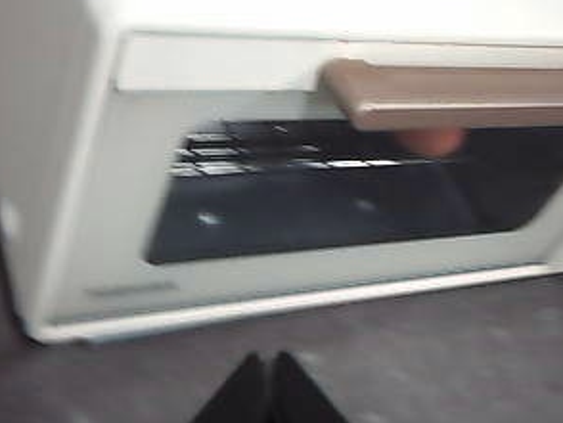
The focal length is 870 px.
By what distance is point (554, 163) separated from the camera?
1.460 ft

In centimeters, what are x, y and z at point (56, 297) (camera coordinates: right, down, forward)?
(-9.4, 3.6, 36.5)

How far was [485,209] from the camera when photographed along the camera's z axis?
0.474 metres

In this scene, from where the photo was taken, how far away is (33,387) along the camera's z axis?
39.6 cm

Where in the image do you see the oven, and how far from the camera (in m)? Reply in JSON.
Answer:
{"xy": [372, 71], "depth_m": 0.309}

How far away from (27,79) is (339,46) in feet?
0.421

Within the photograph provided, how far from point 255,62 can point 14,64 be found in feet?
0.408

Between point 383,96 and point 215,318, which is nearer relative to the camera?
point 383,96

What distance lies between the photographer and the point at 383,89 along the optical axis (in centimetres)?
30.4

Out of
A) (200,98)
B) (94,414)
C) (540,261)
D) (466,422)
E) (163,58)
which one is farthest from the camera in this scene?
(540,261)

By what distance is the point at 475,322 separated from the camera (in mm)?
520

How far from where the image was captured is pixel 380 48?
311mm

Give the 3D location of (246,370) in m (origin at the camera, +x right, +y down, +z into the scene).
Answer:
(-0.005, 0.021, 0.114)

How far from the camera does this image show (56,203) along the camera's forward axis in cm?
32.2

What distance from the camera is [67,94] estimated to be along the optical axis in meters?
0.296

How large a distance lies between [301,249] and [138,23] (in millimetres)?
177

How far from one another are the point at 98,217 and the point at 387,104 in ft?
0.390

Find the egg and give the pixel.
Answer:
(433, 140)

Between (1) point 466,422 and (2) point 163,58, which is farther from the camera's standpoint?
(1) point 466,422
